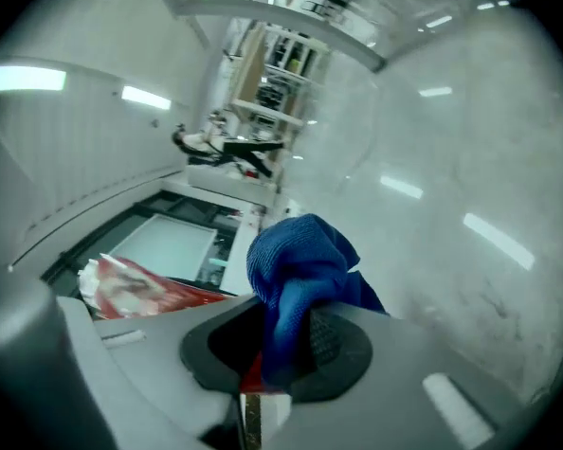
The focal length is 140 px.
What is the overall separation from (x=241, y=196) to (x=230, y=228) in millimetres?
841

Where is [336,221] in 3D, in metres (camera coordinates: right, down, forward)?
(0.184, -0.013, 0.458)

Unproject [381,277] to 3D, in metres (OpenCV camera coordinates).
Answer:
(0.208, 0.109, 0.255)

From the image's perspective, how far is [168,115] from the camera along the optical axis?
2.236m

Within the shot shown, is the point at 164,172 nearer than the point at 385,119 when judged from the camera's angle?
No

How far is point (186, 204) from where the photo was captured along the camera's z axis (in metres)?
2.751

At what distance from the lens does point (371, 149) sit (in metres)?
0.343

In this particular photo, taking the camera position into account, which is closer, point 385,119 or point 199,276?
point 385,119

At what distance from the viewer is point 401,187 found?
24.4 centimetres

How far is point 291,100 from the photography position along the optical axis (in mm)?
2634

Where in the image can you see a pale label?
[140, 279]

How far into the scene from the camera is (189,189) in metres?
2.779

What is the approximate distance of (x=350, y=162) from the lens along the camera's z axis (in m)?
0.435

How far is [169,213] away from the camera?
2.127 metres

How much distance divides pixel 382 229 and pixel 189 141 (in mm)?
1941

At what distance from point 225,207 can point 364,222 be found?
317.9cm

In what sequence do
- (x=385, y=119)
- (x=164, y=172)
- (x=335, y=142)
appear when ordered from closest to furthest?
(x=385, y=119), (x=335, y=142), (x=164, y=172)

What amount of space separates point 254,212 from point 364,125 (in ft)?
6.455
